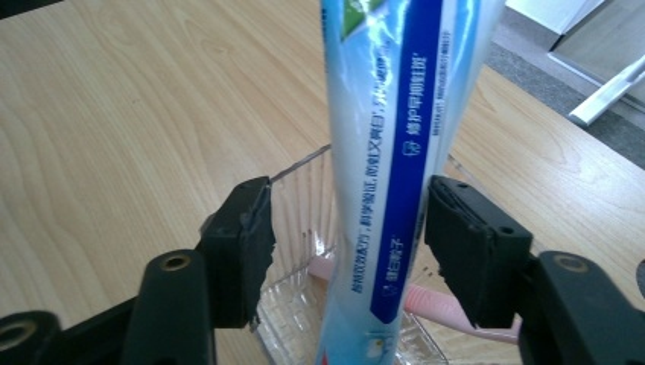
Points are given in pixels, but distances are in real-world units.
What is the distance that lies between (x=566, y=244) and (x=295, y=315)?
0.195 metres

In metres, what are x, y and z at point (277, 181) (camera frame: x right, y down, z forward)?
(-0.016, 0.000, 0.122)

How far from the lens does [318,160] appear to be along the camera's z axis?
5.06 inches

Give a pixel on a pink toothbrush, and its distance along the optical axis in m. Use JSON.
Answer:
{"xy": [432, 306], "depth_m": 0.134}

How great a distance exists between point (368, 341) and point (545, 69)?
4.962 ft

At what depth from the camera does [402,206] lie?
0.286ft

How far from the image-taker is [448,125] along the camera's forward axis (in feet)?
0.284

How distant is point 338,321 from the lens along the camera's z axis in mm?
104

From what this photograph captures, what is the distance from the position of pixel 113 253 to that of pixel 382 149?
206 millimetres

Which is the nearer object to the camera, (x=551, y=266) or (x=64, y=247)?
(x=551, y=266)

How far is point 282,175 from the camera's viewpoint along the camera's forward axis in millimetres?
123

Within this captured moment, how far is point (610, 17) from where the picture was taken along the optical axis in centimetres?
143.4

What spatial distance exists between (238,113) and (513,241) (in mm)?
248

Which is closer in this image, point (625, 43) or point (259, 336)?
point (259, 336)

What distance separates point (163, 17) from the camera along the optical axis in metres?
0.341

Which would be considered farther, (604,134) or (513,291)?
(604,134)

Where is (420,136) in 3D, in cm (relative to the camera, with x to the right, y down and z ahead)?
(2.5, -1.2, 8.3)

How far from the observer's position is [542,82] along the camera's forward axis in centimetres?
122.1
